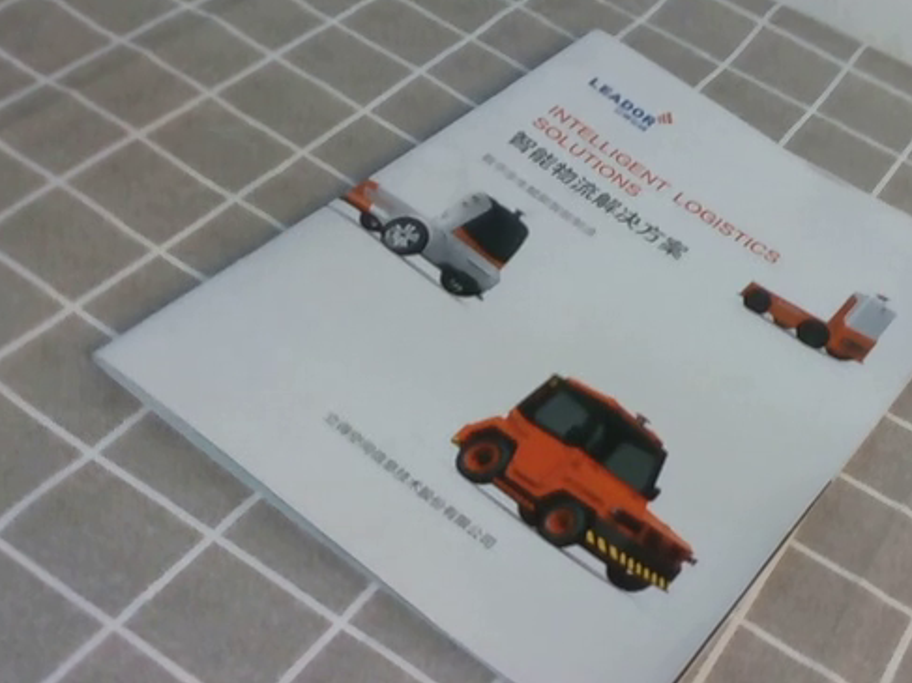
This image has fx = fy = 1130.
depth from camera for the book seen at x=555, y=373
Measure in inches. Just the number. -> 16.4
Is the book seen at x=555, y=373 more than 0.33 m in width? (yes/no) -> No.
